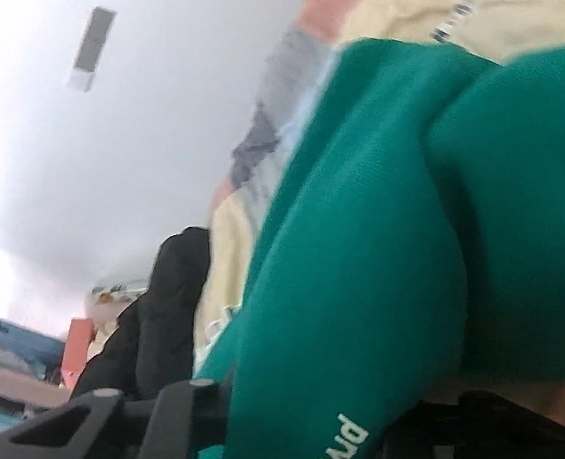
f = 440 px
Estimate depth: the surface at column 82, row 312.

roughly 2.17 metres

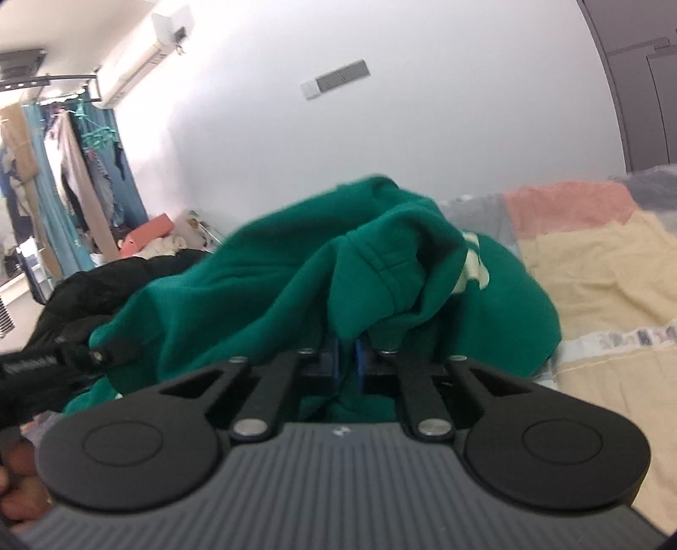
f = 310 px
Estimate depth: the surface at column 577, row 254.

roughly 0.31 metres

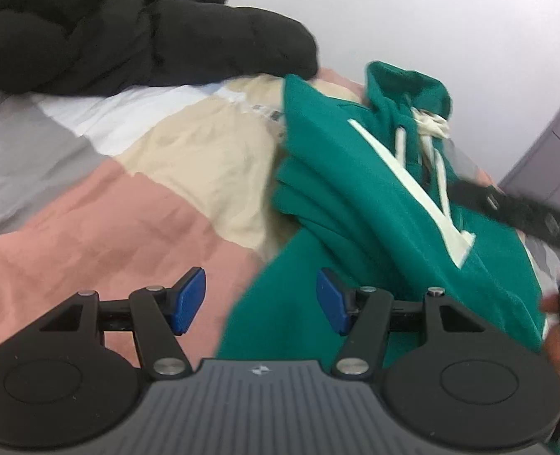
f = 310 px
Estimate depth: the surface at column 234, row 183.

roughly 0.27 metres

